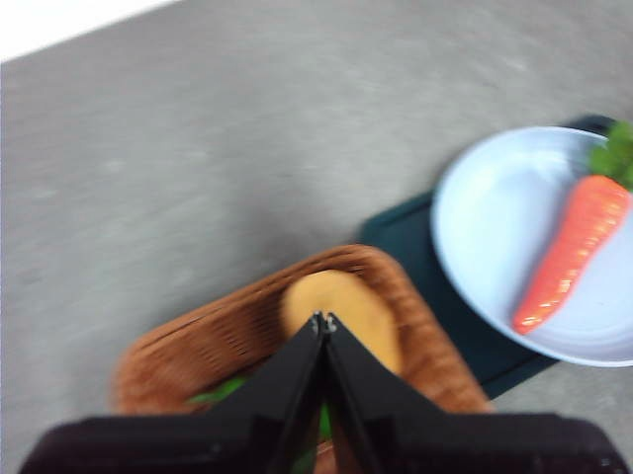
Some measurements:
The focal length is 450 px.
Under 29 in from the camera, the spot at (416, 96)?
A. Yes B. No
A
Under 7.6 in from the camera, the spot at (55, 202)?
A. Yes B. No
B
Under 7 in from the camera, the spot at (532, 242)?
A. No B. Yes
A
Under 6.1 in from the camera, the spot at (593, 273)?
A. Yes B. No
B
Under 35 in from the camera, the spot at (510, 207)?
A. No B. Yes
B
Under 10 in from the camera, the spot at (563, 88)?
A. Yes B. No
B
